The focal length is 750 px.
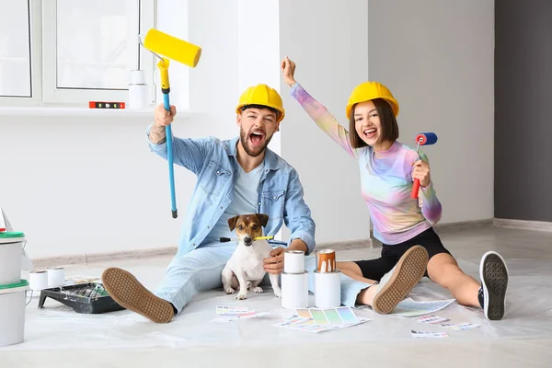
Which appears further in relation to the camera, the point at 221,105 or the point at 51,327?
the point at 221,105

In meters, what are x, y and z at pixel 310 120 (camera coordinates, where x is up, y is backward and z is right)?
(0.41, -4.82, 0.22)

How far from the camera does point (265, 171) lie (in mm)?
3281

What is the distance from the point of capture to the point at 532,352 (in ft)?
7.52

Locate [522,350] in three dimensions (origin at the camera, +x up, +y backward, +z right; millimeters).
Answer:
(-519, -2314, 764)

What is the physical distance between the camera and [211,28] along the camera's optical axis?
16.0 feet

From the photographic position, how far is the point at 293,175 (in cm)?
334

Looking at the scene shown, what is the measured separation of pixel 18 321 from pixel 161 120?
3.11ft

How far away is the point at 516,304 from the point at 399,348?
87cm

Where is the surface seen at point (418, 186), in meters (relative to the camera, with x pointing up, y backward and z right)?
(-0.01, -2.92, 0.56)

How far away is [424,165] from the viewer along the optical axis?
2.91m

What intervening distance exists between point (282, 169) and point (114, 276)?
3.46 ft

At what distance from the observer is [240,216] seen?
117 inches

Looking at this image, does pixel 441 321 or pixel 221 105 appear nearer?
pixel 441 321

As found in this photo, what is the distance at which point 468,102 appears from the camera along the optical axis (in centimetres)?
628

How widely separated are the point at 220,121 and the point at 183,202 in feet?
1.92

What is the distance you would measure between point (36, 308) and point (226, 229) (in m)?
0.85

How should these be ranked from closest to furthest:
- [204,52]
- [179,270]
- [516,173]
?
[179,270]
[204,52]
[516,173]

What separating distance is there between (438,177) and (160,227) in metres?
2.51

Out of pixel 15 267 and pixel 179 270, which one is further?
pixel 179 270

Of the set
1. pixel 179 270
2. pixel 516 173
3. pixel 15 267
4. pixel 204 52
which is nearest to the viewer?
pixel 15 267

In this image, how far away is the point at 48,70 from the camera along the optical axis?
4.71m

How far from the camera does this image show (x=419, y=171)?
291 centimetres
